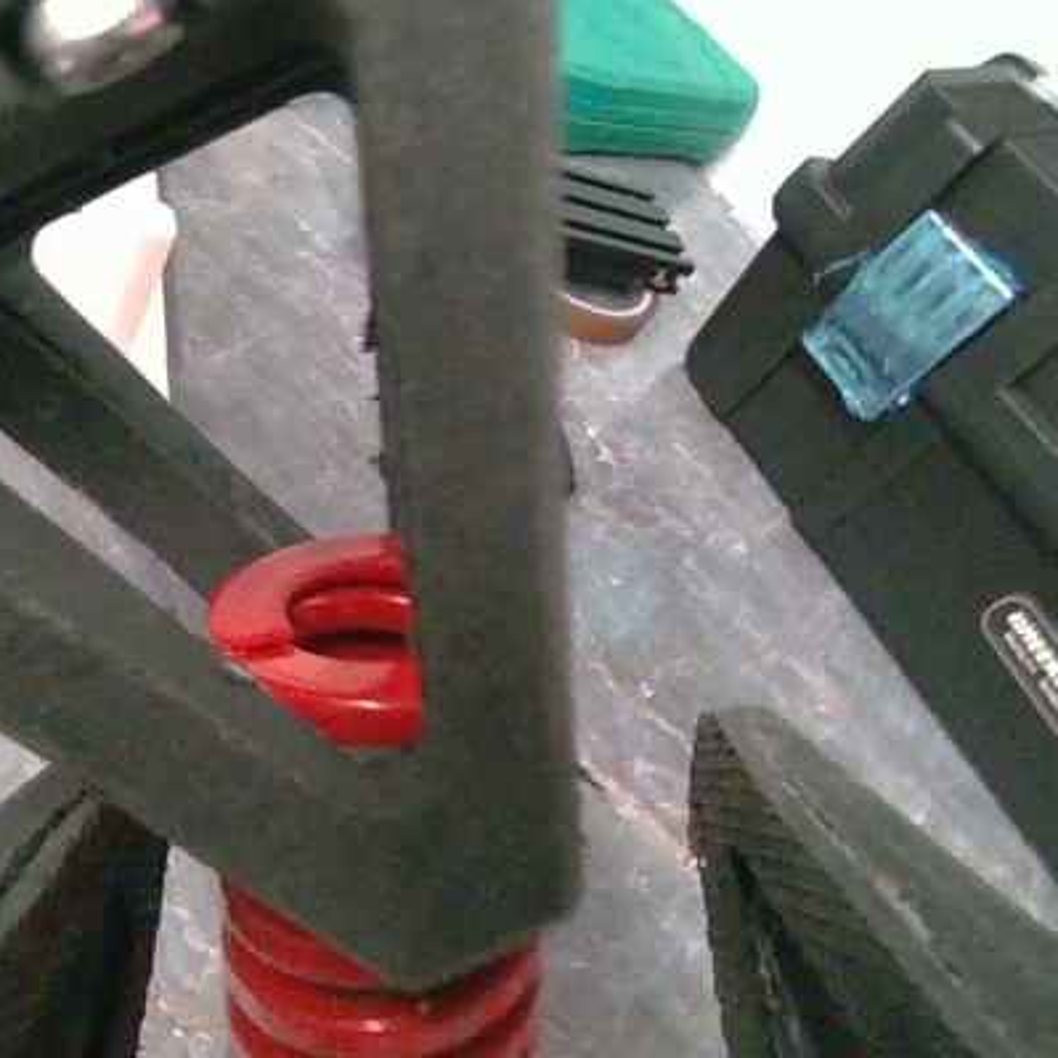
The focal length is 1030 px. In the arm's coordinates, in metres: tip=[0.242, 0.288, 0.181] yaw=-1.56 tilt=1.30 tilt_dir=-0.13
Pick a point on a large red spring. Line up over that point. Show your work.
Large red spring: at (314, 619)
Going straight down, the gripper lands: below the image
Gap right in the image ≈ -0.014 m
Gap up in the image ≈ 0.007 m
Image right, in the arm's axes = (cos(yaw), sin(yaw)) = (cos(-1.56), sin(-1.56)) = (0.011, -1.000)
Image up, in the arm's axes = (-sin(yaw), cos(yaw)) = (1.000, 0.011)
Move = gap right * image right + gap up * image up = -0.014 * (0.011, -1.000) + 0.007 * (1.000, 0.011) = (0.007, 0.014) m
Target = tip + move = (0.242, 0.288) + (0.007, 0.014) = (0.249, 0.302) m
Distance to move = sqrt(0.007^2 + 0.014^2) = 0.016 m
Lined up before the move (within 0.02 m)? 0.016 < 0.02, so yes
